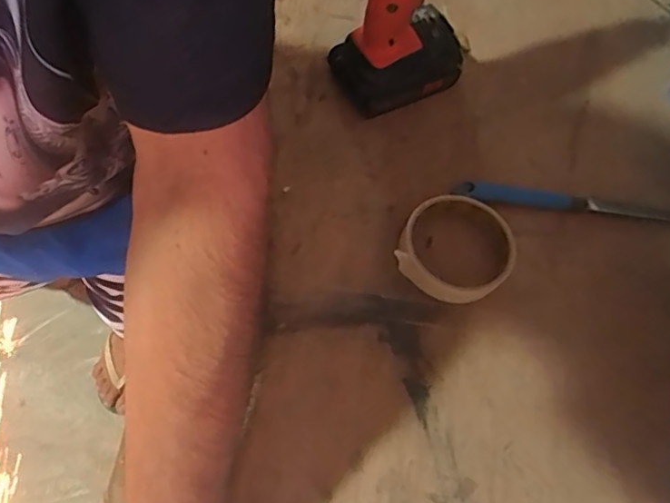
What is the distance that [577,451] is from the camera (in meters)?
0.430

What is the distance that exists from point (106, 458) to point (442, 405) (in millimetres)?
918

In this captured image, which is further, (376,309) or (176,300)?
(376,309)

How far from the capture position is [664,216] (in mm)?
519

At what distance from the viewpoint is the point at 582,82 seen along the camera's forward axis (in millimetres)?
576

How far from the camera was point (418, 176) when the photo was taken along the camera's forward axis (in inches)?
19.76

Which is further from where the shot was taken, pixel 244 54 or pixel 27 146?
pixel 27 146

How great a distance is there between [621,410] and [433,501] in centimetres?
15.4

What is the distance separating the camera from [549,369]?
457mm

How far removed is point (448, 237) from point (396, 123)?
0.398 feet

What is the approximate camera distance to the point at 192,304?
261mm

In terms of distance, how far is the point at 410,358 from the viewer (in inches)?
17.31

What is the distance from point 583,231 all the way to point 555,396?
0.474ft

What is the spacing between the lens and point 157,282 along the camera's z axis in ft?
0.880

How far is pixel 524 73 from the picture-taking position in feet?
1.875

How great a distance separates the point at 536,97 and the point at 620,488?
13.26 inches

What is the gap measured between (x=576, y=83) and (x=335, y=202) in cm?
27.8

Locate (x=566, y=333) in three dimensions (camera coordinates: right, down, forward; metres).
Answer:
(0.173, 0.061, 0.469)

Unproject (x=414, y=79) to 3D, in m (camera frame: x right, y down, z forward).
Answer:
(0.070, -0.159, 0.518)

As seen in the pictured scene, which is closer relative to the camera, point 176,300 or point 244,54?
point 244,54

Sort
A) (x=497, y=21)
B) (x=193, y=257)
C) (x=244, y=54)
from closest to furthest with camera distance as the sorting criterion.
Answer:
(x=244, y=54) < (x=193, y=257) < (x=497, y=21)

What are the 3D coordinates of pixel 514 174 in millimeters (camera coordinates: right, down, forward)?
(154, -70, 520)

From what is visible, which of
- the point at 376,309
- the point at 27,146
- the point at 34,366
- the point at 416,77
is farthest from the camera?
the point at 34,366
